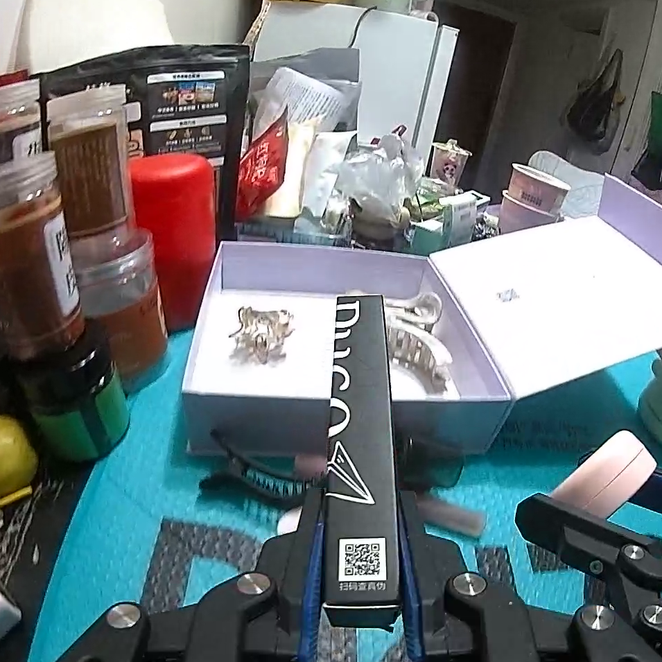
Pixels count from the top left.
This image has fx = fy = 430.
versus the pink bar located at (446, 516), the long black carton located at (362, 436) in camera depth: closer
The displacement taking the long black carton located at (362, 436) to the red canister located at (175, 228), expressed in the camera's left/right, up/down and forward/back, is 0.151 m left, 0.147 m up and 0.193 m forward.
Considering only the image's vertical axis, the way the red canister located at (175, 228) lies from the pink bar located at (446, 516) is up.
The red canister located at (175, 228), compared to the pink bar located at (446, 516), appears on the left side in the image.
